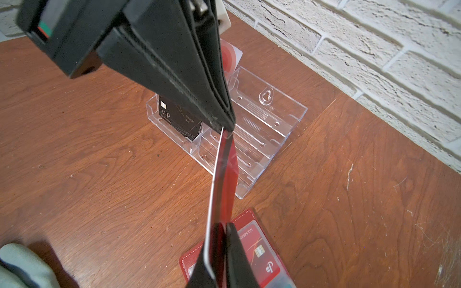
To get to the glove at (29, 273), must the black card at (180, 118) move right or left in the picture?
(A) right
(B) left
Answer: B
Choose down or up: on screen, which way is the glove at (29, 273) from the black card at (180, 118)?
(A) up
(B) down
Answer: B
